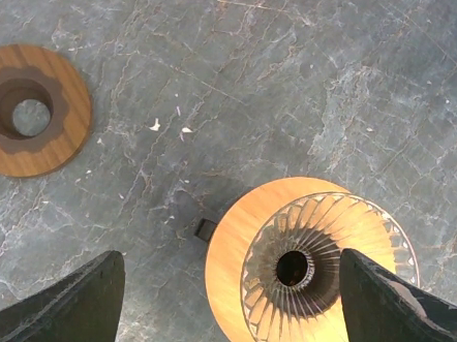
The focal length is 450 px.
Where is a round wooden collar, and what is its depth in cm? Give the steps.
Location: (17, 73)
Endpoints: (20, 44), (20, 176)
Apparent span = 176 - 44 = 132 px
Actual span ~ 9.8 cm
Depth = focal length * actual span / apparent span = 450 * 9.8 / 132 = 33.4 cm
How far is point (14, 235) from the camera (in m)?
0.346
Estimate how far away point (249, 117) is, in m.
0.377
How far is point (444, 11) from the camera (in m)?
0.408
